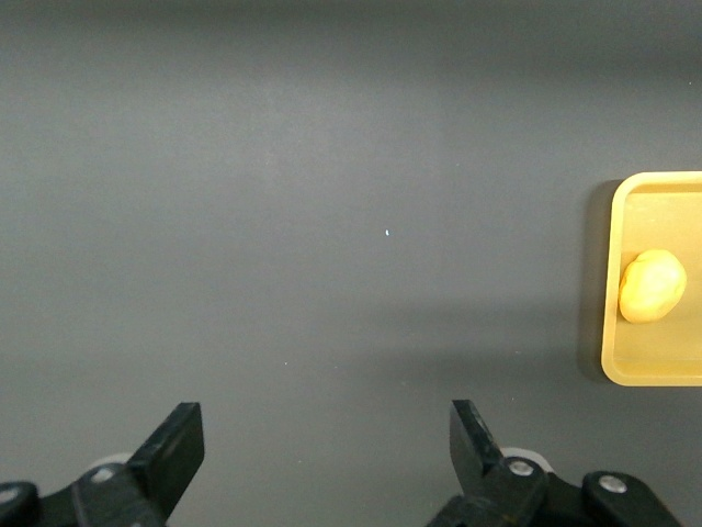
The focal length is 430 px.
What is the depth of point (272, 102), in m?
0.52
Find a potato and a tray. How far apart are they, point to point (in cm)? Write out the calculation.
Potato: pixel (653, 286), depth ≈ 49.0 cm
Tray: pixel (613, 286), depth ≈ 51.5 cm
Gap in the image plane ≈ 3.1 cm
Depth gap = 51.5 − 49.0 = 2.5 cm
Total distance = √(gap in the image plane² + depth gap²) = √(3.1² + 2.5²) = 4.0 cm
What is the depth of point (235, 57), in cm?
51.8
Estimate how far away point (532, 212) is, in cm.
53.3
